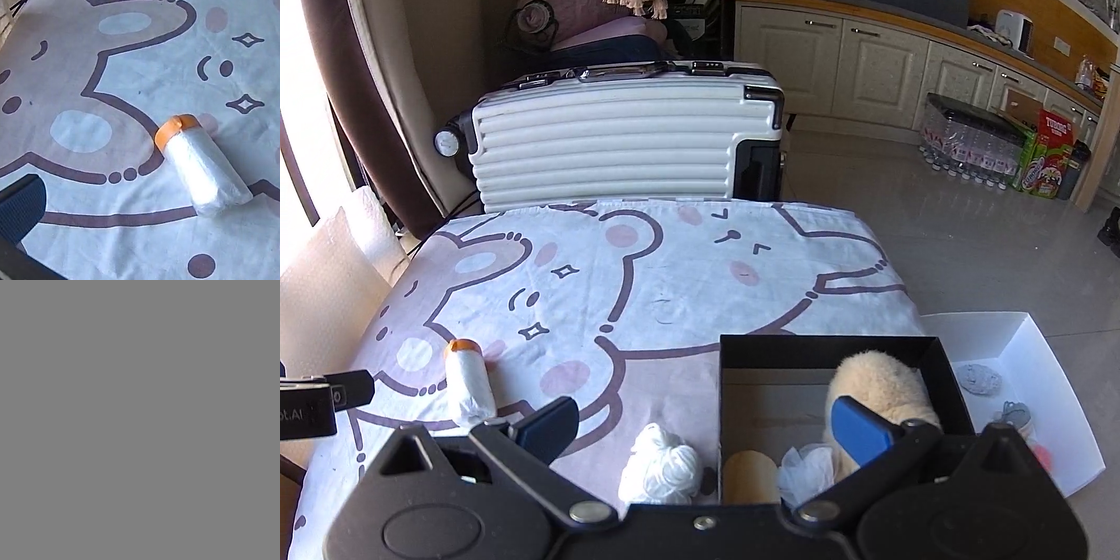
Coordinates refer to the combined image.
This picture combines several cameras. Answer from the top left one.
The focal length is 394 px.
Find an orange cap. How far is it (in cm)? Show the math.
Pixel: (177, 129)
Opposite edges: (155, 142), (193, 115)
Apparent span = √((193 - 155)² + (142 - 115)²) = 47 px
Physical span ≈ 4.0 cm
Depth = focal length · physical span / apparent span = 394 · 4.0 / 47 = 33.5 cm
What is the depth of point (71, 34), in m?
0.478
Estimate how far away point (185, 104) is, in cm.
39.4
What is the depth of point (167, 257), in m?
0.291
